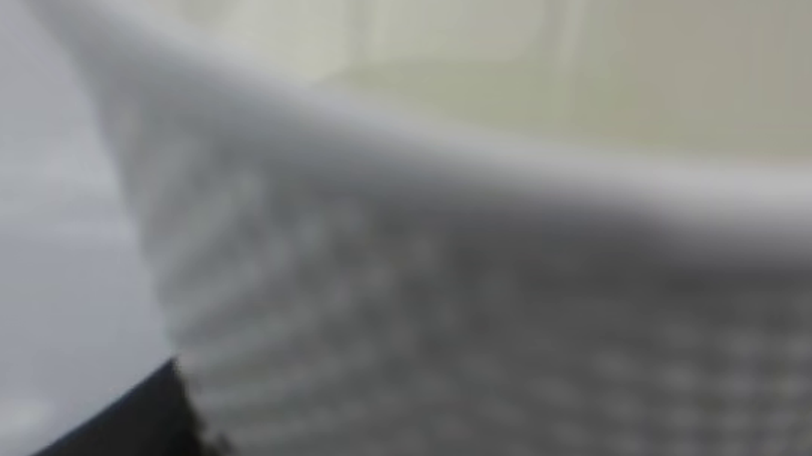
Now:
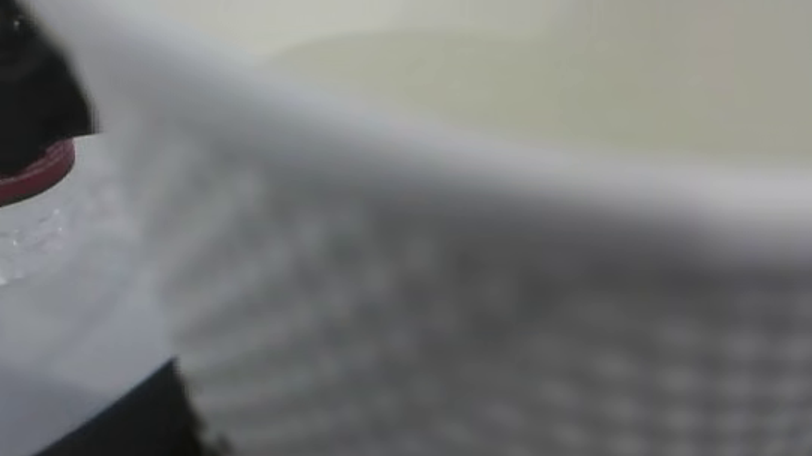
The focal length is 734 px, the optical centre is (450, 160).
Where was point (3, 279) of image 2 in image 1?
out of view
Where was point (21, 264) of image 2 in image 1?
out of view
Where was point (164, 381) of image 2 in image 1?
on the gripper
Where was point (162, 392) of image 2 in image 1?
on the gripper
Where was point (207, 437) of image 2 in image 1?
on the gripper
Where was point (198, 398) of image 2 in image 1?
on the gripper
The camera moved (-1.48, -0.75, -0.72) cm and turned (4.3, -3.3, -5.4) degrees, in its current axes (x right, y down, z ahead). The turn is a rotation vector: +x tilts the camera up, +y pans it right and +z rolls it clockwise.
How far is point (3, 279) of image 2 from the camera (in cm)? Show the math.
Match in image 1: out of view, so can't triangulate
Depth by eye ≈ 27.1 cm
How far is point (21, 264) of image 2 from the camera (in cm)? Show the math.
Match in image 1: out of view, so can't triangulate
Depth by eye ≈ 27.7 cm
